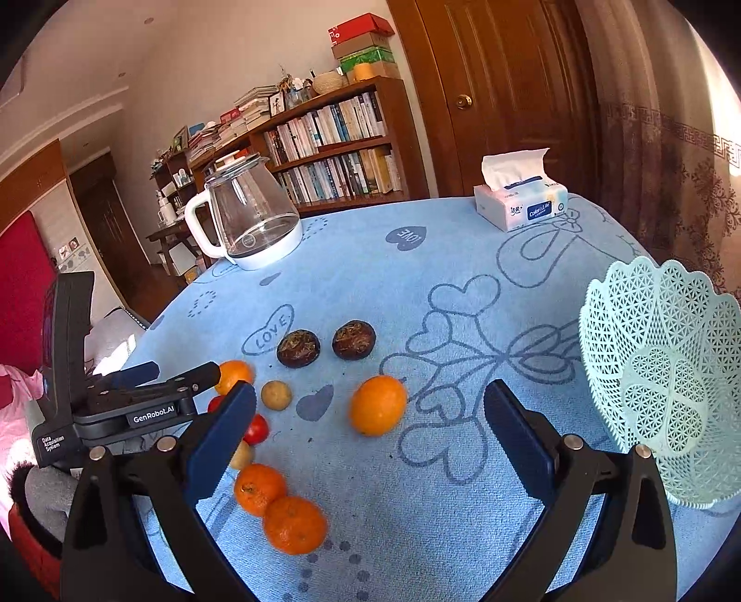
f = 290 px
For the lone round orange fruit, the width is 0.037m.
